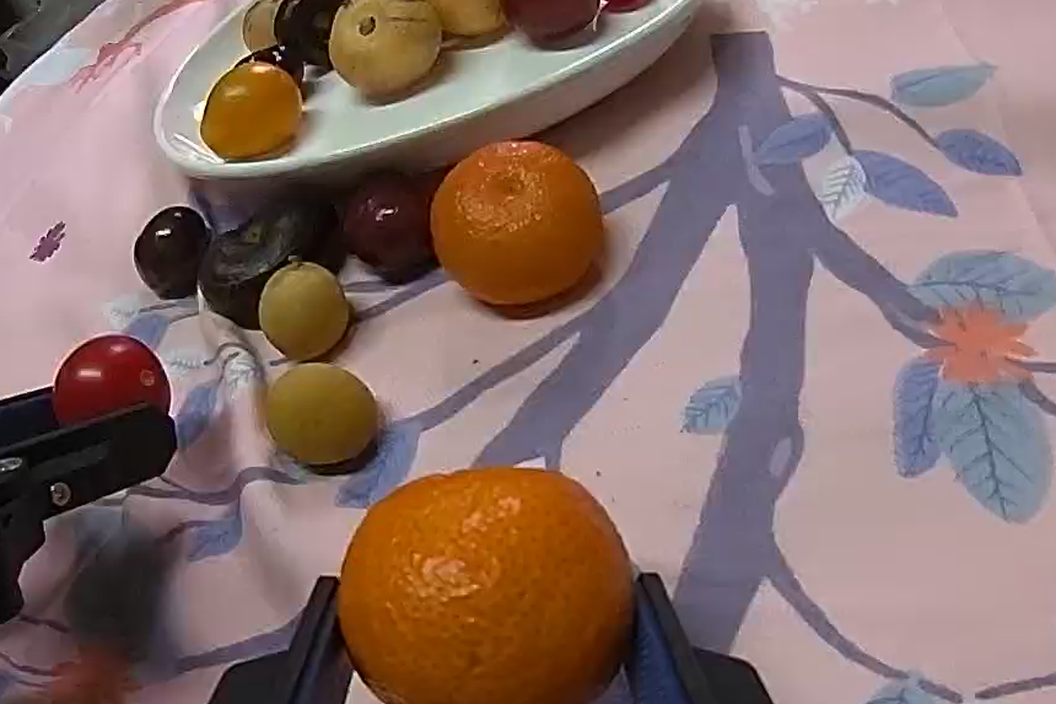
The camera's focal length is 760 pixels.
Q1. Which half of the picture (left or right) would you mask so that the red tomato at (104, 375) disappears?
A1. Left

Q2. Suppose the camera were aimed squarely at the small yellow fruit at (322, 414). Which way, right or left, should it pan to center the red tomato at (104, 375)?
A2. Left

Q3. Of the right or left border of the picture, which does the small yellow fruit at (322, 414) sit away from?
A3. Right

